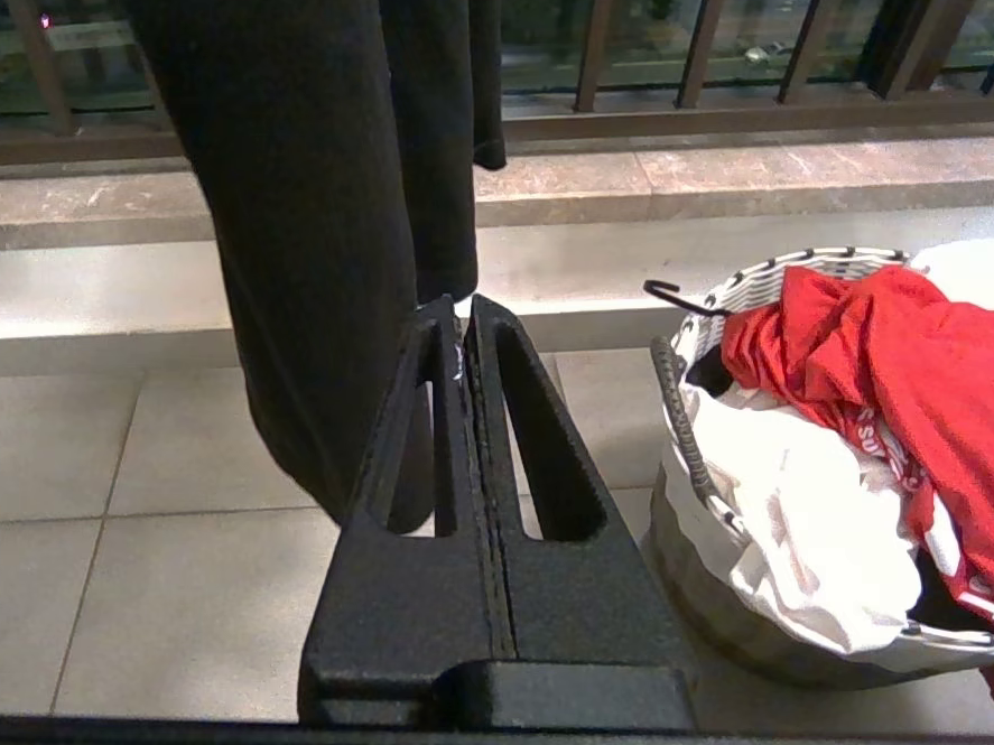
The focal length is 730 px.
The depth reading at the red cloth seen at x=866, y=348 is 54.8 centimetres.
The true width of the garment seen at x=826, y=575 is 11.7 centimetres.
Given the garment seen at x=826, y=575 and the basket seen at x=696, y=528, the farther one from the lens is the basket.
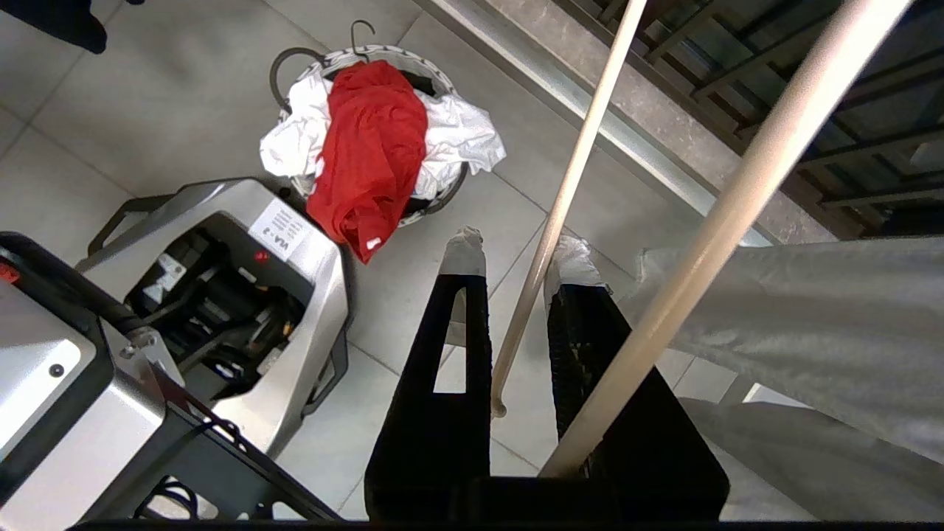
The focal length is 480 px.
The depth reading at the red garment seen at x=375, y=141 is 94.3 centimetres.
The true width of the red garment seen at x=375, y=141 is 19.4 centimetres.
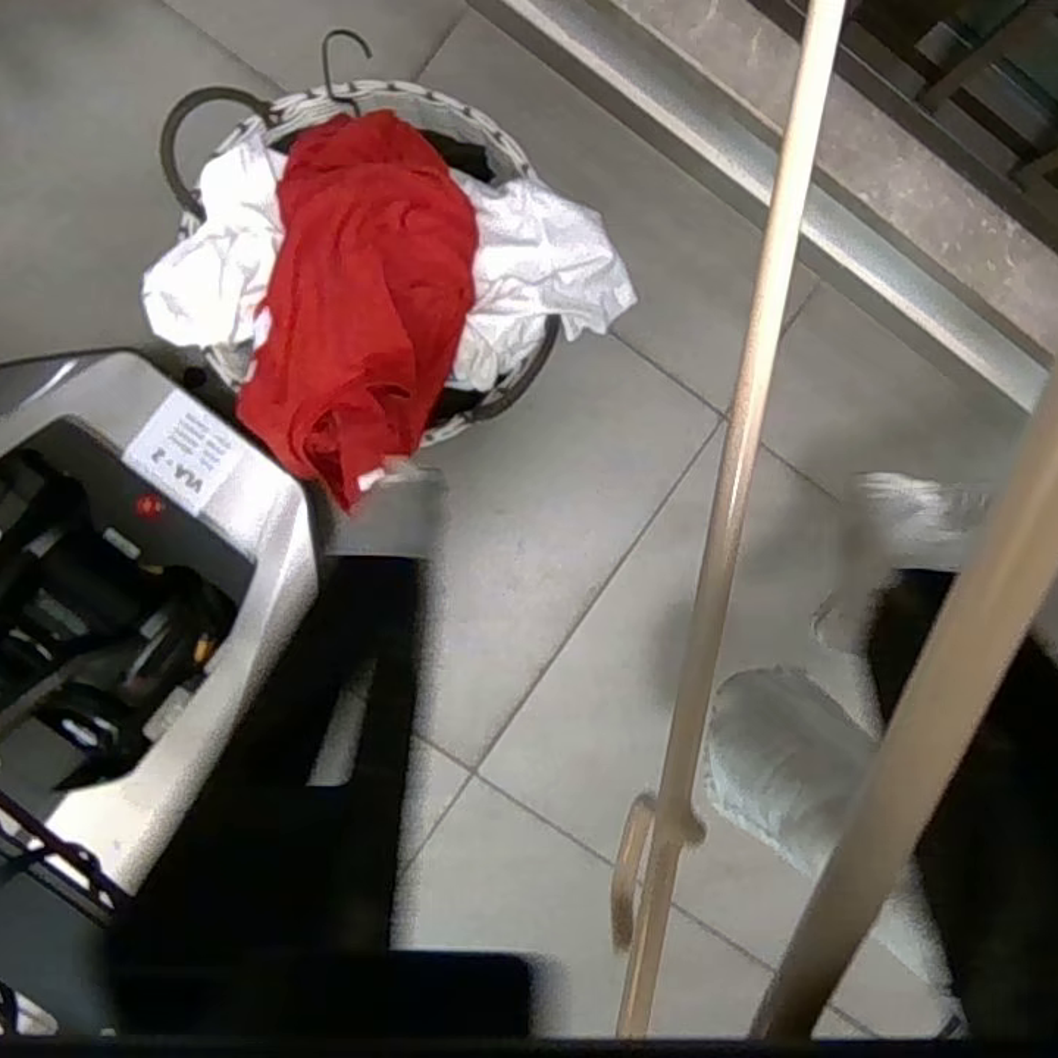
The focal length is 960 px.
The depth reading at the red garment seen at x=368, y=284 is 93.7 centimetres.
